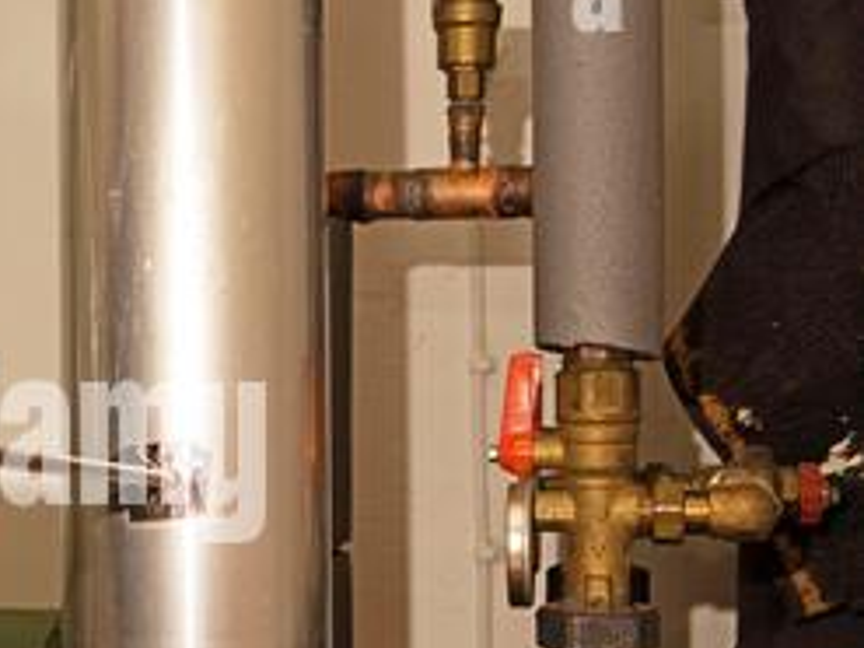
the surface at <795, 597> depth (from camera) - 1.45 m
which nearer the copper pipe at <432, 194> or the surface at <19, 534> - the copper pipe at <432, 194>
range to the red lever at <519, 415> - 1.42 m
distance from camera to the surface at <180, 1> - 1.31 m
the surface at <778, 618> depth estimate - 1.47 m
